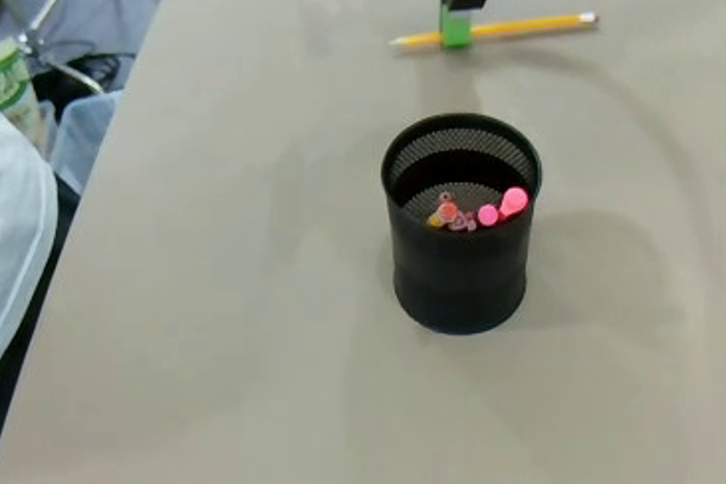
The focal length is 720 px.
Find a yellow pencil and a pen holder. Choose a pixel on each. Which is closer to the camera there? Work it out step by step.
Yellow pencil: at (576, 22), depth ≈ 52.6 cm
Pen holder: at (457, 280), depth ≈ 37.1 cm
Compare the depths: 37.1 < 52.6
Closer: pen holder
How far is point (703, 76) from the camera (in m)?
0.479
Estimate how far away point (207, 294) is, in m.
0.469
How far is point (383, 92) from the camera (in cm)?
53.1
